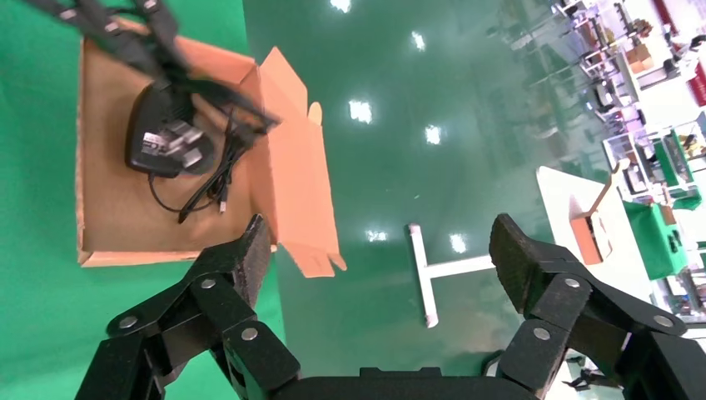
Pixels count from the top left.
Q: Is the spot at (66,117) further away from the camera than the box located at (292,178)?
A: No
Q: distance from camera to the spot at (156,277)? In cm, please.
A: 35.0cm
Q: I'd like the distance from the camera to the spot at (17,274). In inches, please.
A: 11.2in
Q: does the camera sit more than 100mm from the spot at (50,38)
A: Yes
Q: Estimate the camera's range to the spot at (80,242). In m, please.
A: 0.309m
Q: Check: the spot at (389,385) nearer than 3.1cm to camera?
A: No
